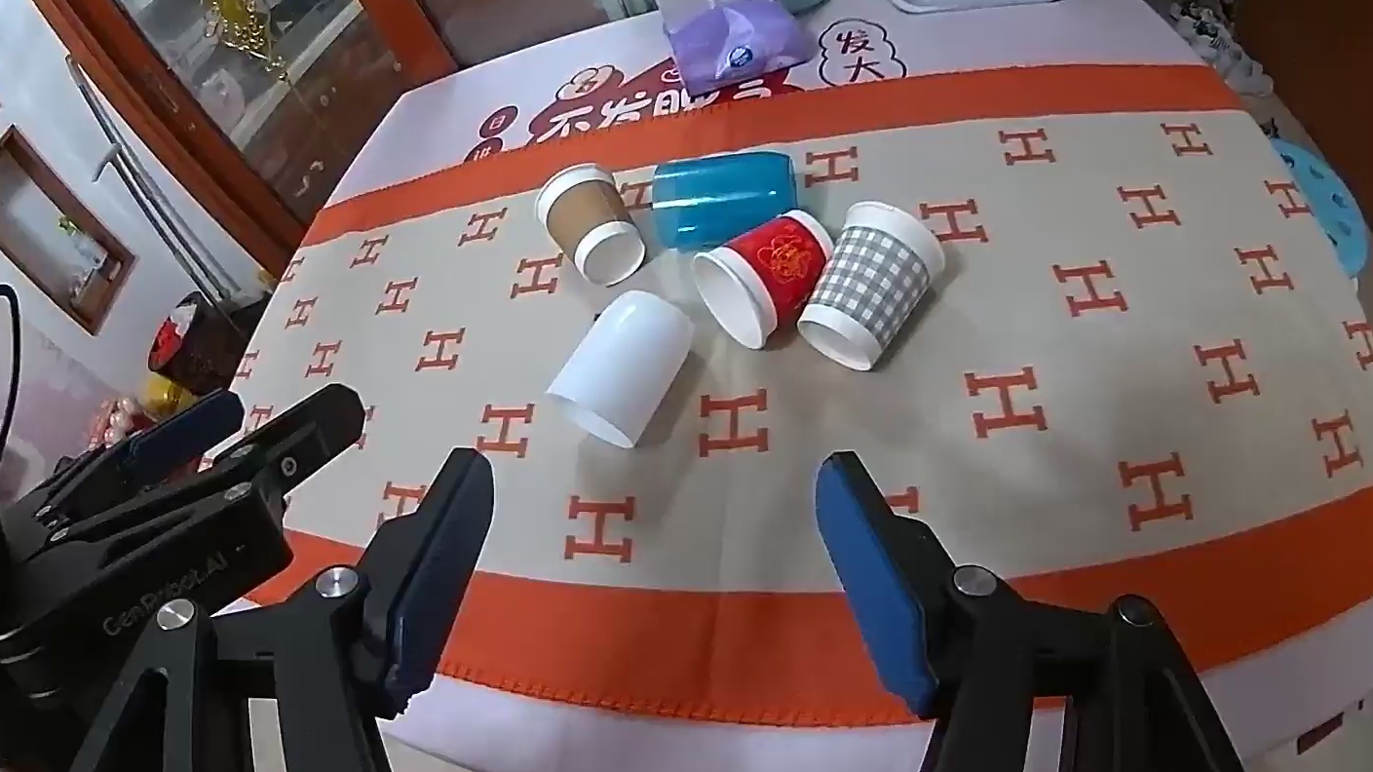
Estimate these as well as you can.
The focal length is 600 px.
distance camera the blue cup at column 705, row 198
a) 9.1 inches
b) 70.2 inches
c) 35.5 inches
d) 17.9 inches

d)

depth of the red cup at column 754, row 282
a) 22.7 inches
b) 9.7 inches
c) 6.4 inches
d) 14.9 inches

d)

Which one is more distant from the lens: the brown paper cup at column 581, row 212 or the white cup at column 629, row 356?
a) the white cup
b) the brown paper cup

b)

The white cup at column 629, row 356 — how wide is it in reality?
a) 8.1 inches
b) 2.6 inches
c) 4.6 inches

b)

